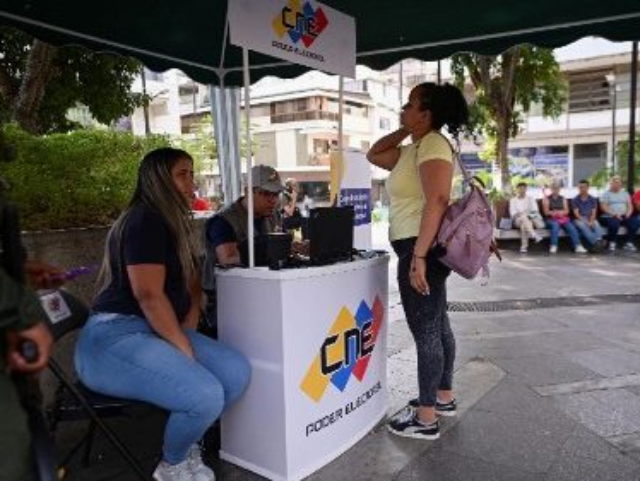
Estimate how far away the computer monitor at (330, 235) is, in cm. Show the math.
Edge pixels: (330, 206), (330, 263)
Physical span ≈ 29.8 cm
Span in the image = 263 − 206 = 57 px
Focal length ≈ 590 px
Distance = focal length × physical span / span in the image = 590 × 29.8 / 57 = 308.5 cm
